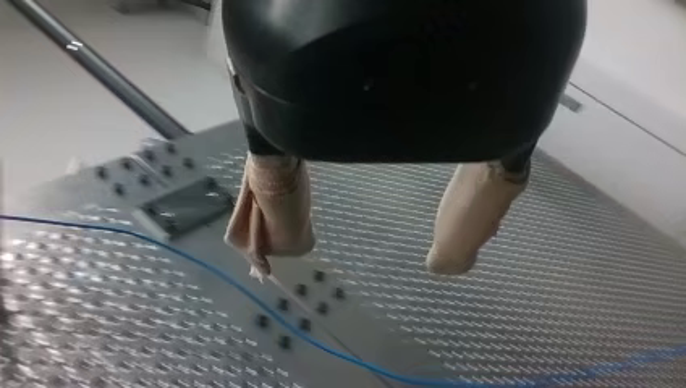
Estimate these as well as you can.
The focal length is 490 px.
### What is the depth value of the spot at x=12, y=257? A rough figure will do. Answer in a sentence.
Measured from the camera, the spot at x=12, y=257 is 42 cm away.

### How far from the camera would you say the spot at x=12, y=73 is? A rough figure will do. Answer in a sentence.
Along the camera's viewing axis, the spot at x=12, y=73 is 159 cm out.

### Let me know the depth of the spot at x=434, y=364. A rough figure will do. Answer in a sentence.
The depth of the spot at x=434, y=364 is 51 cm.

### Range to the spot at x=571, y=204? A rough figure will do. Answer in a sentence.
Relative to the camera, the spot at x=571, y=204 sits at a depth of 89 cm.

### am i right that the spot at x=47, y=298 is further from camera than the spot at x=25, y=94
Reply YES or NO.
NO

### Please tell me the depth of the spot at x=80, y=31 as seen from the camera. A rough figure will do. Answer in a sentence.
In camera coordinates, the spot at x=80, y=31 has a depth of 187 cm.

